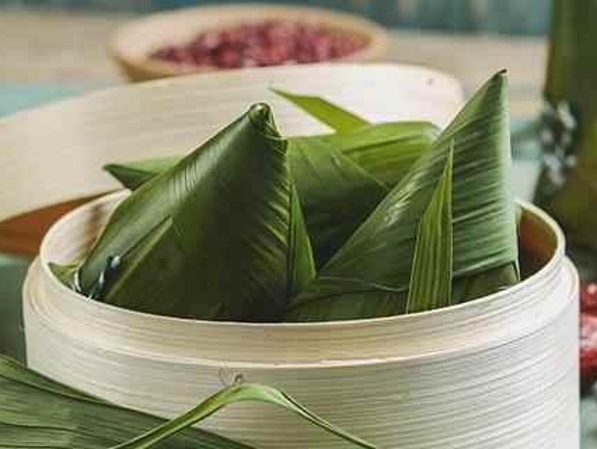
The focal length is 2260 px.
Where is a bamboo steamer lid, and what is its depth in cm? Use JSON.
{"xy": [157, 126], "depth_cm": 76.8}
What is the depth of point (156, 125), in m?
0.768
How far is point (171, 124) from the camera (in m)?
0.768
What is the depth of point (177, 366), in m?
0.583
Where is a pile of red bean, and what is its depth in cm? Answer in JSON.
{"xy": [264, 47], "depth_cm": 101.6}
